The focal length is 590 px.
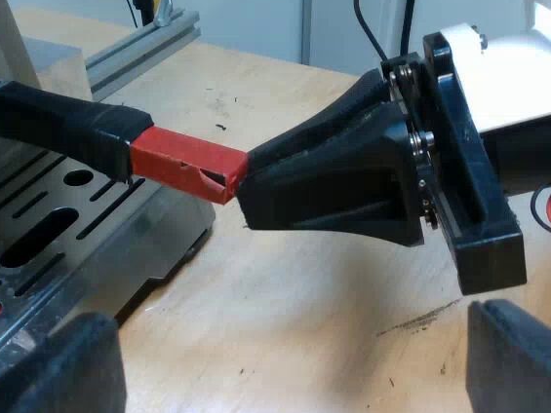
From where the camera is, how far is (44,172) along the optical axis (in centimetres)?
40.0

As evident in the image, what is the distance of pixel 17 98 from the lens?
27.5 centimetres

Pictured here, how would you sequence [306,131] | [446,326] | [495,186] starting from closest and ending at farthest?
[495,186]
[306,131]
[446,326]

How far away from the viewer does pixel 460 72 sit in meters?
0.215

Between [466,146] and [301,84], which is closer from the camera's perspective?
[466,146]

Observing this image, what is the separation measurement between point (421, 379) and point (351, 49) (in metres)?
1.098

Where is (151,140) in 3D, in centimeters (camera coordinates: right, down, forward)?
(-5.3, -2.8, 25.3)

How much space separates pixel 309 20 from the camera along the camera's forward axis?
132.4 centimetres

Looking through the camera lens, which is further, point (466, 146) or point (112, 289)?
point (112, 289)

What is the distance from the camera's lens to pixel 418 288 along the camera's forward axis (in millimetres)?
394

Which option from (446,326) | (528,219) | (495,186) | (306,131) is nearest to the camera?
(495,186)

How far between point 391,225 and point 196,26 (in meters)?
0.549

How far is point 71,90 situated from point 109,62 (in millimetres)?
114

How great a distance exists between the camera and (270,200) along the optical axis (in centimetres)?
24.1

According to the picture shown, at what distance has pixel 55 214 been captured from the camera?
1.204 ft

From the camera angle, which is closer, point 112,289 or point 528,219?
point 112,289

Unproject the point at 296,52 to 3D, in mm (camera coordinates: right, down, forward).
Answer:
(49, -355, 1370)

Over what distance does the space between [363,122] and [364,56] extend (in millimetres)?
1160

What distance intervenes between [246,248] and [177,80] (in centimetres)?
27.9

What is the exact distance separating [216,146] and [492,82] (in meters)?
0.110

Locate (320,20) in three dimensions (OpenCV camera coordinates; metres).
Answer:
(0.099, -0.410, 1.320)

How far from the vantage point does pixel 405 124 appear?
217 mm

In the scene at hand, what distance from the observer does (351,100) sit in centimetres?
25.7
